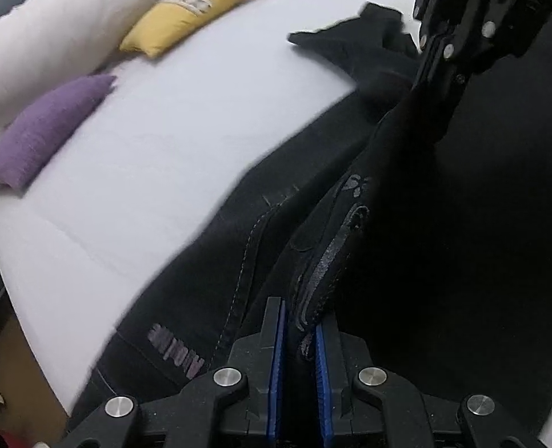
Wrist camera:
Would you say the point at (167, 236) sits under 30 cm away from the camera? no
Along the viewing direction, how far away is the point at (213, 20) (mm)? 959 mm
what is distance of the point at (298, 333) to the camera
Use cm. 9.7 cm
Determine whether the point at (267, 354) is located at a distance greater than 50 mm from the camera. yes
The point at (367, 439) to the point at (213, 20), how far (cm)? 114.8 cm
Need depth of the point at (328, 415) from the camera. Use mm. 67 mm
